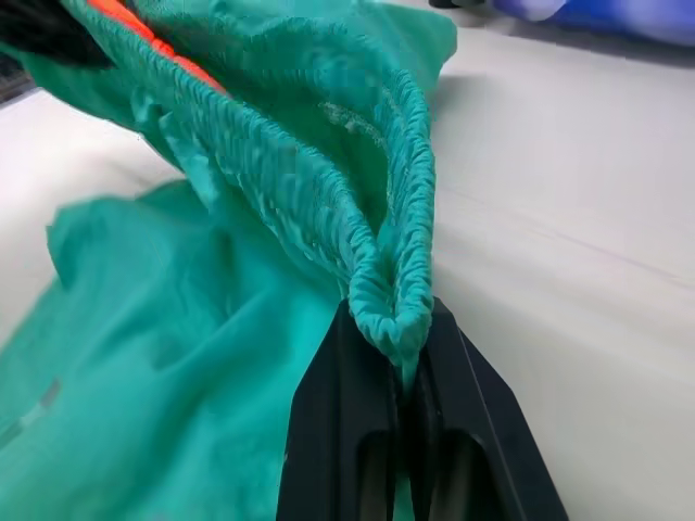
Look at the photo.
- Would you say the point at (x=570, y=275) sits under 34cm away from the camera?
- yes
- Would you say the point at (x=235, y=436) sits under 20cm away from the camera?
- yes
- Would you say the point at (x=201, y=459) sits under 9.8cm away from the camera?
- no
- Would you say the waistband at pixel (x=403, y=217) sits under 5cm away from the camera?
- no
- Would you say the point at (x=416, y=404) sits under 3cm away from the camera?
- no
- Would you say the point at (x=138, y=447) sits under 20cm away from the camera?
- yes
